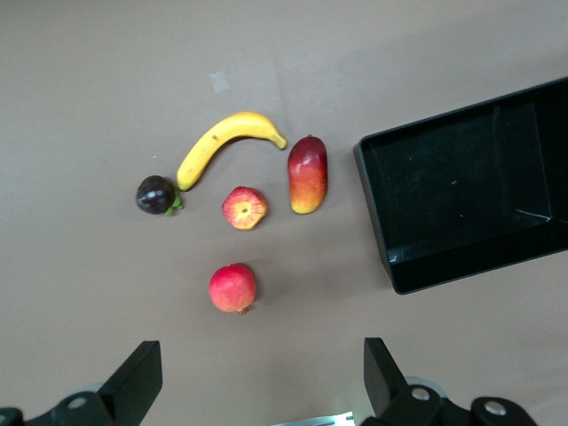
For the box near (466, 184) to get to the dark-red-and-yellow mango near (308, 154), it must be dragged across the image to the left.
In the frame, the box near (466, 184) relative to the banana is on the right.
